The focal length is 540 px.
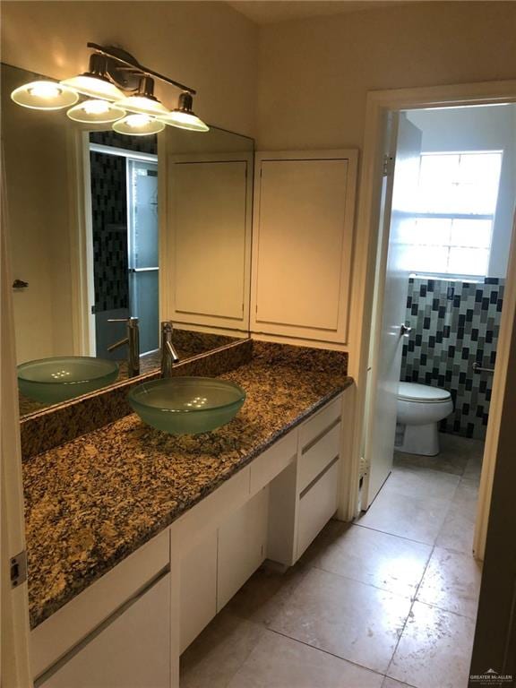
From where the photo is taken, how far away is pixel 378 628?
7.06ft

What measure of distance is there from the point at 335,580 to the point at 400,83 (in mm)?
2226

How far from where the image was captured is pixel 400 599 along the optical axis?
2.33 metres

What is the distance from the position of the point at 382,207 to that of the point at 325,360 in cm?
81

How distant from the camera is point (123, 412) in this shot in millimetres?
2004

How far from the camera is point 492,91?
2213 millimetres

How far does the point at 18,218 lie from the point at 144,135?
670 mm

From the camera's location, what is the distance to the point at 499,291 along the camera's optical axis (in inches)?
155

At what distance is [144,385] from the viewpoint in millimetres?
2006

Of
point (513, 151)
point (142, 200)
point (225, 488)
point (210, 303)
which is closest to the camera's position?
point (225, 488)

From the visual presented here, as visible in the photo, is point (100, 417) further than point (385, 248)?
No

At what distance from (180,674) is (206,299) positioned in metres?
1.55

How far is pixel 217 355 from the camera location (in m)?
2.63

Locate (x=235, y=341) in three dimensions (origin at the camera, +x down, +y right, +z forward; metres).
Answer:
(-0.01, -0.12, 2.81)

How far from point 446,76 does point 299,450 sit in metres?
1.70

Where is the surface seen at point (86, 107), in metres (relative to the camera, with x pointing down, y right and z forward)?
(-0.75, -0.55, 1.72)

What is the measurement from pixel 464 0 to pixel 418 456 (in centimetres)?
277

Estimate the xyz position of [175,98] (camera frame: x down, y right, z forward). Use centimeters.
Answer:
(-97, -33, 215)

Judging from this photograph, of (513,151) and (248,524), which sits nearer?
(248,524)

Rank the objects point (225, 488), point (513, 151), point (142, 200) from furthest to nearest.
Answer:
point (513, 151) → point (142, 200) → point (225, 488)

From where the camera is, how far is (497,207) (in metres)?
3.97

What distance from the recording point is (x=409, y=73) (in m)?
2.36
